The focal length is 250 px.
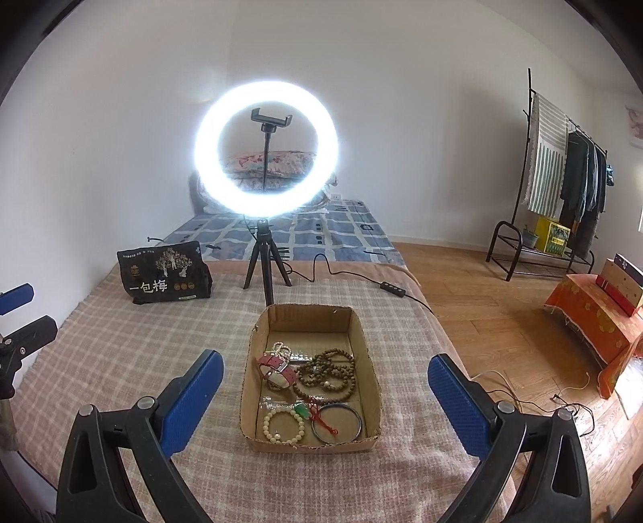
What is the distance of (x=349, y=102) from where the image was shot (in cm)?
138.6

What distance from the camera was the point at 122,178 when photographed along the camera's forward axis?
603 mm

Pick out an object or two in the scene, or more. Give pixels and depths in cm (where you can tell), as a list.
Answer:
- cream bead bracelet (282,425)
- cardboard box (312,378): 38.0 cm
- dark bangle (336,423)
- checked blanket (121,362): 34.4 cm
- ring light (265,151)
- red strap (277,368): 33.1 cm

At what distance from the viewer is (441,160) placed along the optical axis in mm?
1578

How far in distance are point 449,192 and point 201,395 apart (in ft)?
6.801

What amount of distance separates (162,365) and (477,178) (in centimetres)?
223.3

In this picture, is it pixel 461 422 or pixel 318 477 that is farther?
pixel 318 477

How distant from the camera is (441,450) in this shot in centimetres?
26.5

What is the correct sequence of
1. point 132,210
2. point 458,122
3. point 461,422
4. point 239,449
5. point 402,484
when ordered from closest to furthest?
point 461,422, point 402,484, point 239,449, point 132,210, point 458,122

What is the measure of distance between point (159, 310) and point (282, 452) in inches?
17.34

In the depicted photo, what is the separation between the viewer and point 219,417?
11.91 inches

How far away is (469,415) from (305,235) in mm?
987

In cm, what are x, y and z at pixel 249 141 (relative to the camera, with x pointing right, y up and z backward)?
(-51.5, 96.3, -148.3)

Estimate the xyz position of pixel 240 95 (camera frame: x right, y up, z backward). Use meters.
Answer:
(-0.141, 0.310, -0.315)

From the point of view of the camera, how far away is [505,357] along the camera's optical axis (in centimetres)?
83.5

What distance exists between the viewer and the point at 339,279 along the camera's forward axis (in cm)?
67.8

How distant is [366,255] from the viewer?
2.857 feet

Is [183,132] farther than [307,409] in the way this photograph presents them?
Yes
